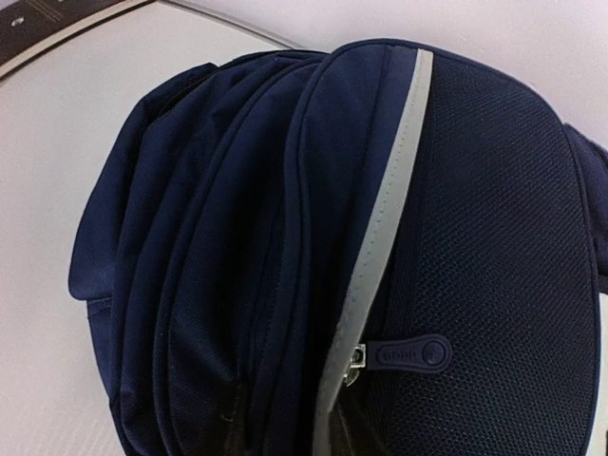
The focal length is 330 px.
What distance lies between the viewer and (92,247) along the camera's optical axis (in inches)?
4.98

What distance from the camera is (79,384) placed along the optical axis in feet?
0.439

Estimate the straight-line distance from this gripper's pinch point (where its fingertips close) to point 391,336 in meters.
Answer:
0.034

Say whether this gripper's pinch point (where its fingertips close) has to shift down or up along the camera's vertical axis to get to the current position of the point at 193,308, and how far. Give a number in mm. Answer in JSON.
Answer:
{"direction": "up", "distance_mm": 27}

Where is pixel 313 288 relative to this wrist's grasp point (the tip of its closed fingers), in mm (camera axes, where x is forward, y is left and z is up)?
(0, -3, 34)

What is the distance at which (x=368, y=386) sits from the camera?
9.7 centimetres

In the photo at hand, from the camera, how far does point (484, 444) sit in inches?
3.42

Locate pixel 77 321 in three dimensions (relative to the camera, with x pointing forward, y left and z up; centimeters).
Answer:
(14.8, 12.2, -5.1)

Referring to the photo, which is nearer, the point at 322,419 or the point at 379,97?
the point at 322,419

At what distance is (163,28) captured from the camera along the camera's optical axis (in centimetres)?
27.4

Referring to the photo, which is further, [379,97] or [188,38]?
[188,38]

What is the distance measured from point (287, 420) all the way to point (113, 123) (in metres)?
0.230

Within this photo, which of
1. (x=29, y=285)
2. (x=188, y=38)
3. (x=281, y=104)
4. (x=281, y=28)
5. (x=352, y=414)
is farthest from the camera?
(x=281, y=28)

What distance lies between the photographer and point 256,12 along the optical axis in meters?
0.318

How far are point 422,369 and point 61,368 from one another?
0.576 ft

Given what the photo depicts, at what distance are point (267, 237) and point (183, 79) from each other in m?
0.113

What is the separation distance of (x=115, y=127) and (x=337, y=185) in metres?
0.188

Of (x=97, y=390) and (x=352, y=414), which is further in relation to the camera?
(x=97, y=390)

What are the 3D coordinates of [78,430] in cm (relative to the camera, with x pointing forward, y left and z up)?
(12.2, 11.5, -10.6)

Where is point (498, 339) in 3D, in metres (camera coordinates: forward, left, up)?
(0.100, -0.074, -0.041)

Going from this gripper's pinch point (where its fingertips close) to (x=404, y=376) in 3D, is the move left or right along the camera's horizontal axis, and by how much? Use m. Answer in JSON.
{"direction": "right", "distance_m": 0.033}

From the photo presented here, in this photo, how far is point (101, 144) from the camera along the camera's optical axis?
199mm

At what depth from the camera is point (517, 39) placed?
221 millimetres

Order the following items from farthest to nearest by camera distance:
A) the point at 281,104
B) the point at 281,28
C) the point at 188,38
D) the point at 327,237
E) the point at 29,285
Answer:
the point at 281,28 > the point at 188,38 > the point at 29,285 > the point at 281,104 > the point at 327,237

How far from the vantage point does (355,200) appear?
0.105m

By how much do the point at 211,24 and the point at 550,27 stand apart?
0.336 metres

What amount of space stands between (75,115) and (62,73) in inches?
2.60
